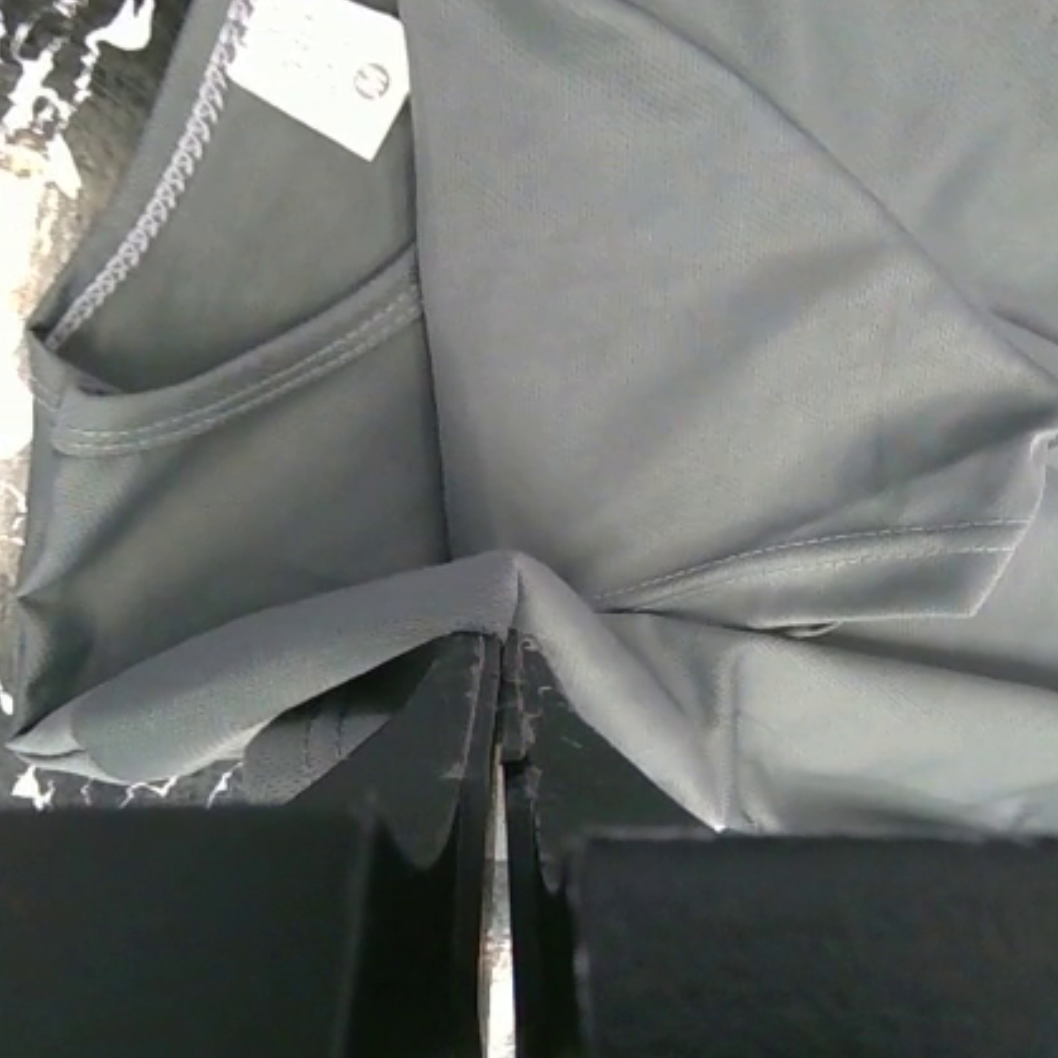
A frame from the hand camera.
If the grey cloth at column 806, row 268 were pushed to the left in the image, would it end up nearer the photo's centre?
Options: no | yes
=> yes
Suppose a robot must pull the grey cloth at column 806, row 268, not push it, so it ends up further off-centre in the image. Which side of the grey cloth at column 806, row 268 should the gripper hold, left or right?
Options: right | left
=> right
